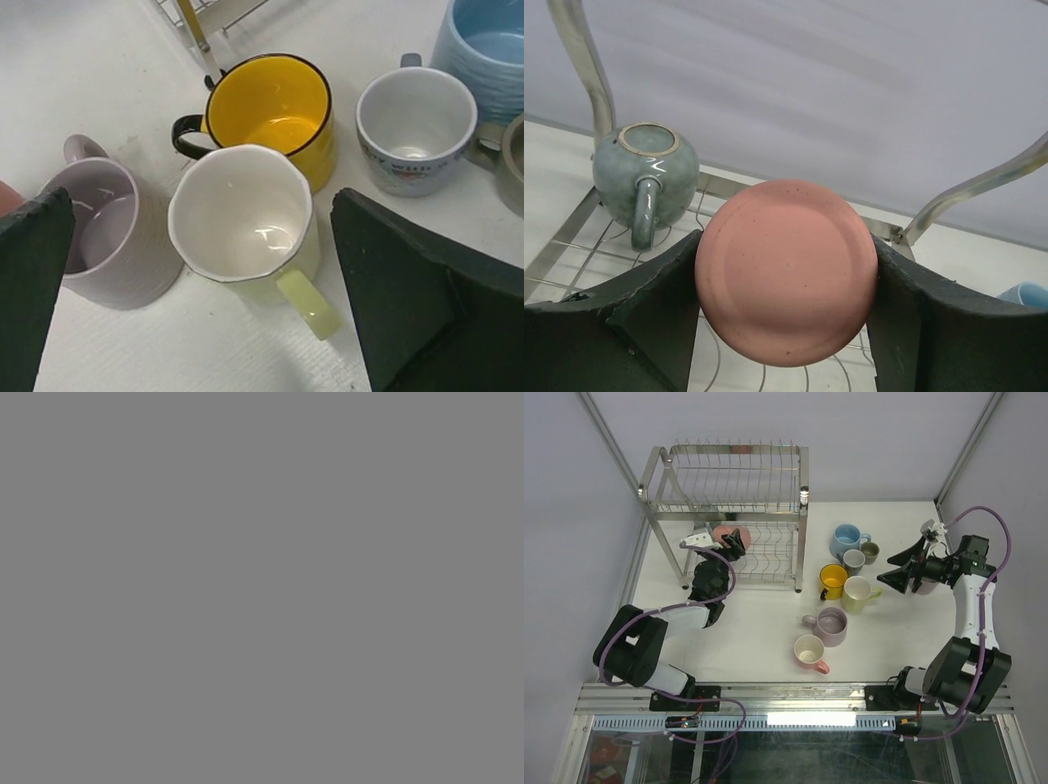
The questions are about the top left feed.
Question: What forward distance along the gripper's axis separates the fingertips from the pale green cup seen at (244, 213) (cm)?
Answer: 9.4

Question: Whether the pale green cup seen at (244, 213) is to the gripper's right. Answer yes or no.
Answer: Yes.

